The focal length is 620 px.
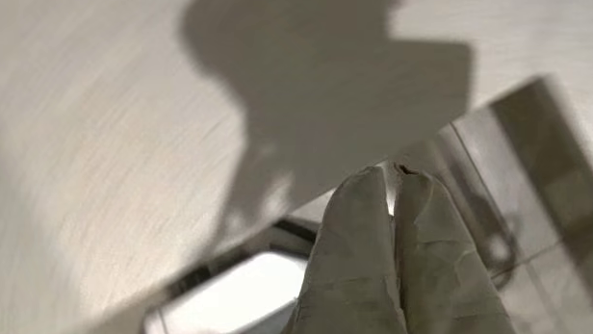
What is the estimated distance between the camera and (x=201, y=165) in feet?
1.186

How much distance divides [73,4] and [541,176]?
28.3cm

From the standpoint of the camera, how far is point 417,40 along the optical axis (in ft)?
1.104

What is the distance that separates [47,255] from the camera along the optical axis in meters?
0.382

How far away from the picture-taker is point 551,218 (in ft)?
1.147

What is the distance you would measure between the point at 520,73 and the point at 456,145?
0.051 m

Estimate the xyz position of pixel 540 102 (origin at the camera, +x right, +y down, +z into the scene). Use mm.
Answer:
(133, -35, 332)

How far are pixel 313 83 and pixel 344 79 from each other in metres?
0.017

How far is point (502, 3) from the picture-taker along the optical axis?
0.328 m

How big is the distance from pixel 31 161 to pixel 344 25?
0.202 metres

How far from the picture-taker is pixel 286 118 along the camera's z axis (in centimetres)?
35.1

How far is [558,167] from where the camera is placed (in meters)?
0.342

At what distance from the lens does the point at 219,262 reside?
0.366 m

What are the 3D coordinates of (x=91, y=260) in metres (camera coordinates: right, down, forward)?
(-0.124, 0.057, 0.378)

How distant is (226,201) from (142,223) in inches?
2.10

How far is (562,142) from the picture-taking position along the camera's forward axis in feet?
1.108

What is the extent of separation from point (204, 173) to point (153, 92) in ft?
0.178

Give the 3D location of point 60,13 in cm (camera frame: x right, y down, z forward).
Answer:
(-13.4, -8.6, 36.6)
